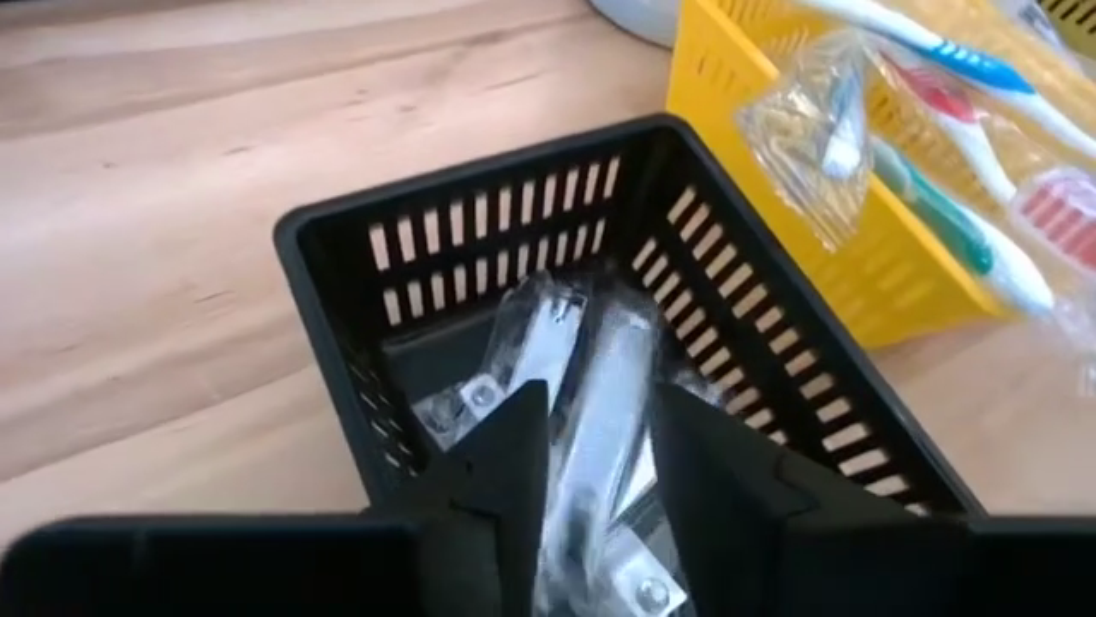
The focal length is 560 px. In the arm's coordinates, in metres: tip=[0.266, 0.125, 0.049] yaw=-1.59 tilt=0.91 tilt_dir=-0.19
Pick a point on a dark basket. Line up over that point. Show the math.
Dark basket: at (619, 197)
Going straight down, the gripper lands at: (565, 459)
Gap right in the image ≈ 0.015 m
Gap up in the image ≈ 0.076 m
Image right, in the arm's axes = (cos(yaw), sin(yaw)) = (cos(-1.59), sin(-1.59)) = (-0.019, -1.000)
Image up, in the arm's axes = (-sin(yaw), cos(yaw)) = (1.000, -0.019)
Move = gap right × image right + gap up × image up = 0.015 × (-0.019, -1.000) + 0.076 × (1.000, -0.019) = (0.076, -0.016) m
Goal = tip + move = (0.266, 0.125) + (0.076, -0.016) = (0.342, 0.109) m
Length of the move = √(0.076² + (-0.016)²) = 0.078 m
Already lined up (within 0.02 m)? 0.078 ≥ 0.02, so no
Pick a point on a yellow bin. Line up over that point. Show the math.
Yellow bin: at (899, 290)
Going straight down, the gripper lands at: (565, 459)
Gap right in the image ≈ 0.100 m
Gap up in the image ≈ 0.051 m
Image right, in the arm's axes = (cos(yaw), sin(yaw)) = (cos(-1.59), sin(-1.59)) = (-0.019, -1.000)
Image up, in the arm's axes = (-sin(yaw), cos(yaw)) = (1.000, -0.019)
Move = gap right × image right + gap up × image up = 0.100 × (-0.019, -1.000) + 0.051 × (1.000, -0.019) = (0.049, -0.101) m
Goal = tip + move = (0.266, 0.125) + (0.049, -0.101) = (0.315, 0.024) m
Length of the move = √(0.049² + (-0.101)²) = 0.112 m
Already lined up (within 0.02 m)? 0.112 ≥ 0.02, so no
